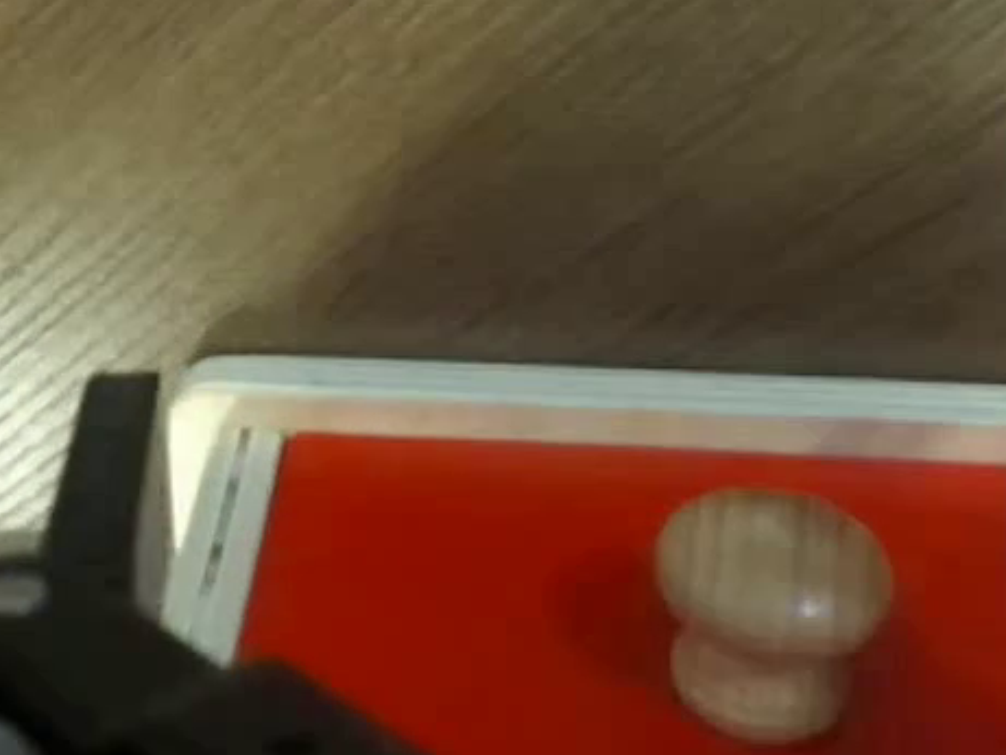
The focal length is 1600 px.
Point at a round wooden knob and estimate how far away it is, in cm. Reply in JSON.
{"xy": [773, 564], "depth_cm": 15.6}
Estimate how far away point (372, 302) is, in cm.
21.5
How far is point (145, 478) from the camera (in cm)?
13.0
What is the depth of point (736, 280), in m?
0.206
